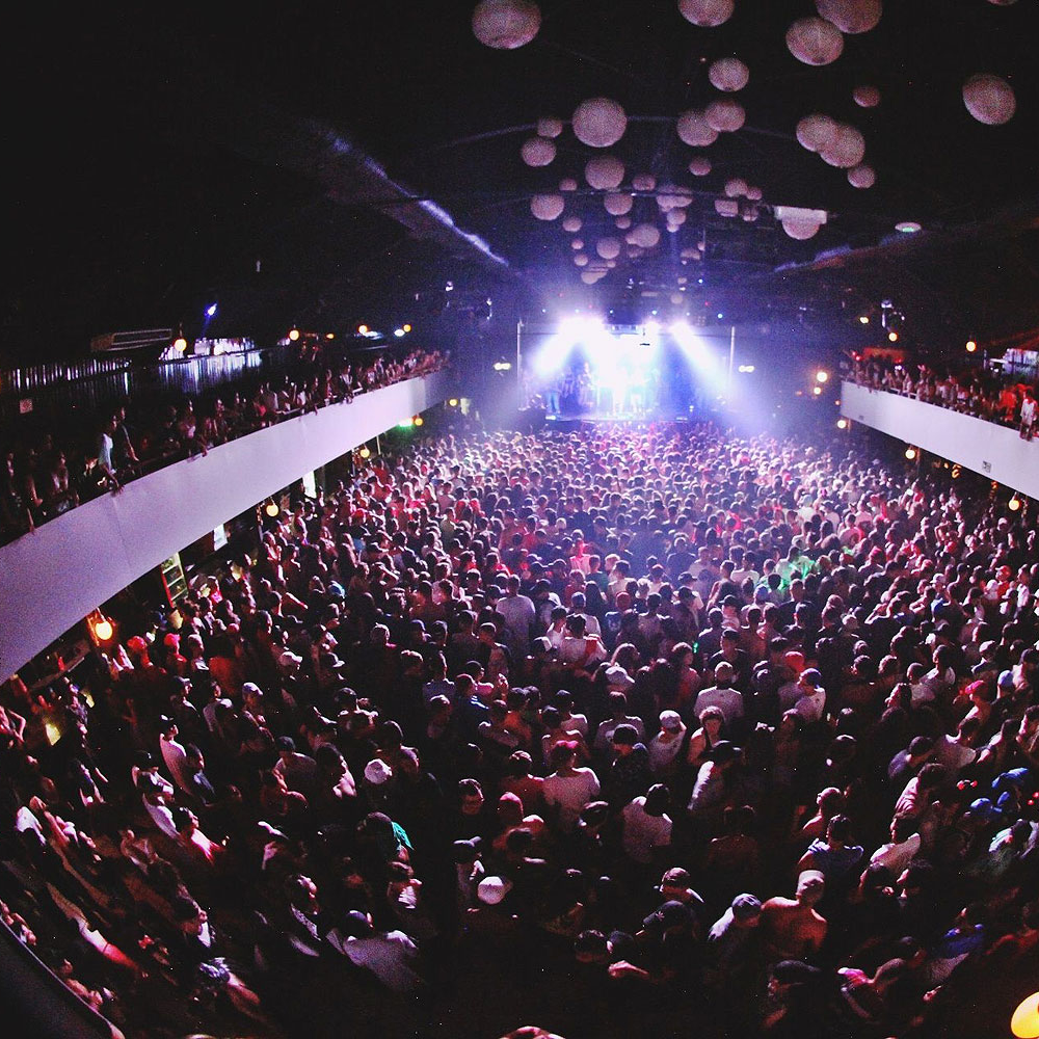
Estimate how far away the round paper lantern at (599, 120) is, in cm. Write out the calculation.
Opposite edges: (571, 122), (627, 122)
Actual size ≈ 29.4 cm
Apparent size = 627 - 571 = 56 px
Focal length ≈ 810 px
Distance from the camera = focal length · actual size / apparent size = 810 · 29.4 / 56 = 425.2 cm
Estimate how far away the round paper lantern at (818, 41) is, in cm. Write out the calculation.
Opposite edges: (785, 41), (843, 41)
Actual size ≈ 24.8 cm
Apparent size = 843 - 785 = 58 px
Distance from the camera = focal length · actual size / apparent size = 810 · 24.8 / 58 = 346.3 cm
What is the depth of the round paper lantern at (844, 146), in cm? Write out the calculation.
Opposite edges: (858, 130), (829, 165)
Actual size ≈ 25.3 cm
Apparent size = √((858 - 829)² + (165 - 130)²) = 45 px
Distance from the camera = focal length · actual size / apparent size = 810 · 25.3 / 45 = 455.4 cm
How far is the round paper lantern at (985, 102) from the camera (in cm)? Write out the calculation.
Opposite edges: (962, 99), (1016, 99)
Actual size ≈ 24.7 cm
Apparent size = 1016 - 962 = 54 px
Distance from the camera = focal length · actual size / apparent size = 810 · 24.7 / 54 = 370.5 cm
